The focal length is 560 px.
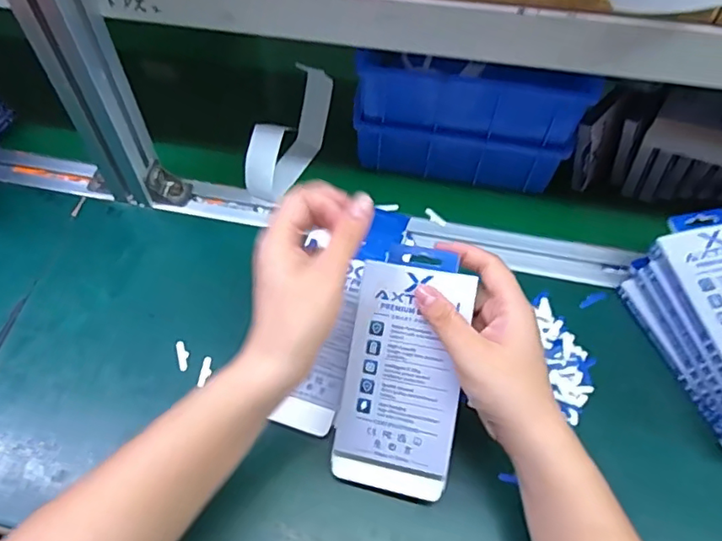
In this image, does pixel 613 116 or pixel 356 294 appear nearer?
pixel 356 294

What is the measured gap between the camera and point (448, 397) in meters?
0.380

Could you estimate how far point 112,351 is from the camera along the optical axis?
0.459 metres

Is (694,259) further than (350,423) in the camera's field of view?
Yes

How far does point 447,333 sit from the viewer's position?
363 millimetres

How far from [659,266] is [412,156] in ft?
0.747

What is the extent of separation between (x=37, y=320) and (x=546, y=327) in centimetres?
43.7

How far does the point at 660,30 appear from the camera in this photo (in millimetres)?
356

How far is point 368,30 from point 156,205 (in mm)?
268

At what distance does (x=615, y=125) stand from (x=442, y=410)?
0.315m

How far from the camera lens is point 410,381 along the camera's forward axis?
0.385m

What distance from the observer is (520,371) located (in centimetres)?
35.8

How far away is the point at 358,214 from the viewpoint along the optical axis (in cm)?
35.3

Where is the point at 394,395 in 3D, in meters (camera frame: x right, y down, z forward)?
(0.022, 0.086, 0.386)

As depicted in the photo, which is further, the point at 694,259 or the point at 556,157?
the point at 556,157

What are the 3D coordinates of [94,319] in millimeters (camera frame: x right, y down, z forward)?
(-233, 43, 475)

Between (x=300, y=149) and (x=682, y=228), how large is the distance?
1.148 feet

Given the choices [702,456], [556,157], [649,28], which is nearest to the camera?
[649,28]

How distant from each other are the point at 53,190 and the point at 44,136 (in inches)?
3.59

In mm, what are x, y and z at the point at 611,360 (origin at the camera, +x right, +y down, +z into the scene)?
(202, 73, 470)

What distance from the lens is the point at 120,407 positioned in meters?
0.437

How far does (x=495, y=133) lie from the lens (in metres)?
0.504

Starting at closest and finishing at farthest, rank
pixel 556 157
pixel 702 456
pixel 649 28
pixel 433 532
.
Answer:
pixel 649 28
pixel 433 532
pixel 702 456
pixel 556 157
